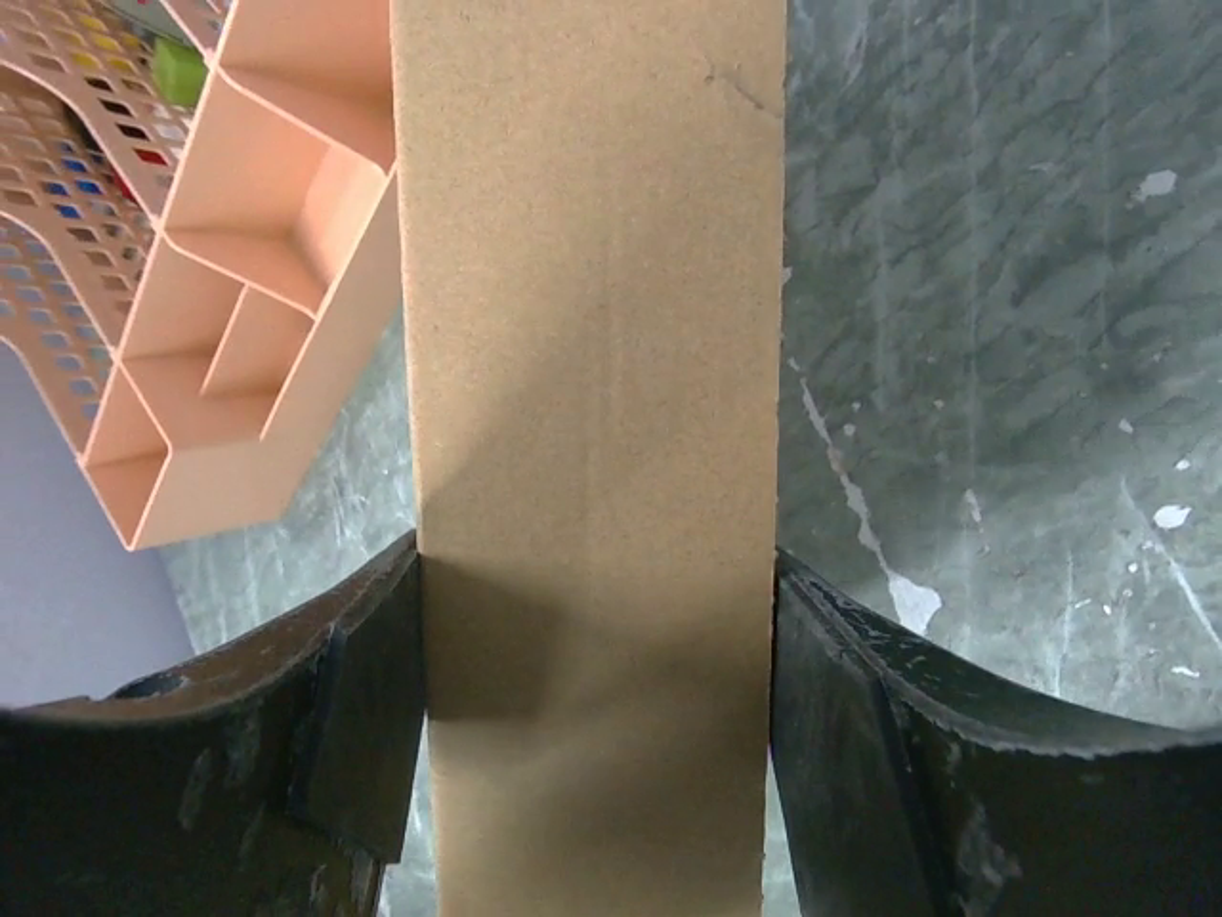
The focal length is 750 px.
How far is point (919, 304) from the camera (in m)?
0.24
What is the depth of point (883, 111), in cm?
24.2
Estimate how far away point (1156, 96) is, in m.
0.20
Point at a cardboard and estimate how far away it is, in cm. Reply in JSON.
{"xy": [592, 144], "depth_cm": 11.4}
